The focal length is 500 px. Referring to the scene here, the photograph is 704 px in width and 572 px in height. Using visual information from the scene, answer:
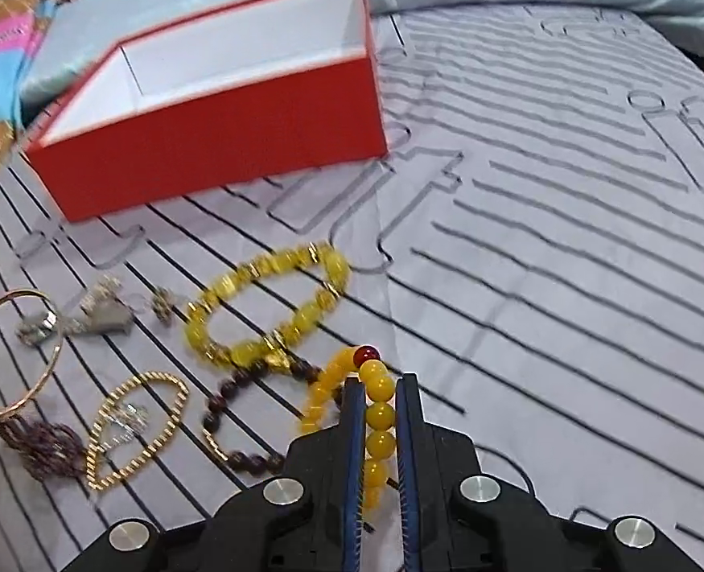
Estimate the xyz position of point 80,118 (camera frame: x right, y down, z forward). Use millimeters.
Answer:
(-210, -126, 328)

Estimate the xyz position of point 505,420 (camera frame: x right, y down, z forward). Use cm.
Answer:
(5.6, 5.0, 17.4)

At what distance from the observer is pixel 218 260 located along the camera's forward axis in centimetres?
25.8

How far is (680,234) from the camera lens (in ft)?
0.673

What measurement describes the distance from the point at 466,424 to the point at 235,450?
0.298 ft

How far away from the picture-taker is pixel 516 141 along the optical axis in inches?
10.69

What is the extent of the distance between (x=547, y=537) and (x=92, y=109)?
0.409 m

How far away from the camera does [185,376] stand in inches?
8.51

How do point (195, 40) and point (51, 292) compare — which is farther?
point (195, 40)

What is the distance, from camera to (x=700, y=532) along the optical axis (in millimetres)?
126

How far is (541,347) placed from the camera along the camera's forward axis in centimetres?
18.9

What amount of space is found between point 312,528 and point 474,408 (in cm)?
12.2

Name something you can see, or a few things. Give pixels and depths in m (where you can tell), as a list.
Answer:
- bangle (10, 354)
- sheet (621, 310): 0.189 m
- purple beads (46, 446): 0.198 m
- thin gold bracelet (138, 438)
- orange bead bracelet (376, 418)

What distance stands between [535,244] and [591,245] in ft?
0.090

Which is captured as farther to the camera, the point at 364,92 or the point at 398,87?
the point at 398,87

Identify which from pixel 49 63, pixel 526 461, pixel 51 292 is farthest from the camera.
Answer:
pixel 49 63

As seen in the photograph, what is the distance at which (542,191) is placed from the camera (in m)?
0.241

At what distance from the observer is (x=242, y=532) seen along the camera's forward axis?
0.208ft
